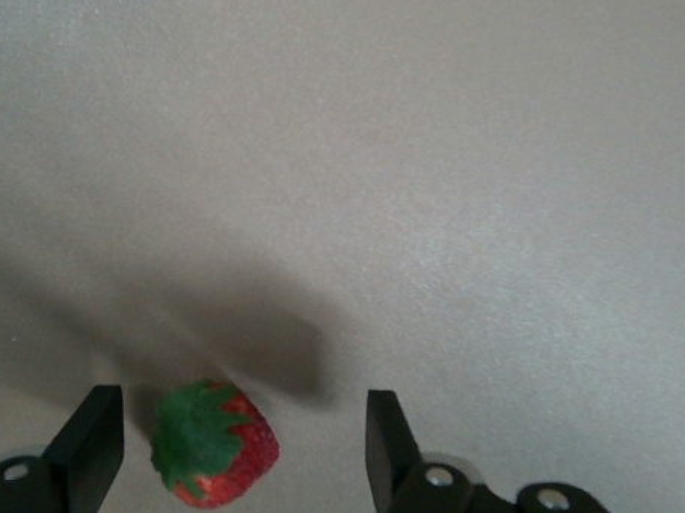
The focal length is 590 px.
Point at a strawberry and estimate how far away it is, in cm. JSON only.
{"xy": [213, 442], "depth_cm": 14.4}
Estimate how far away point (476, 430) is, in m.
0.174
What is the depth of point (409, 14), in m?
0.158
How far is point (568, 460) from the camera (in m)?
0.178
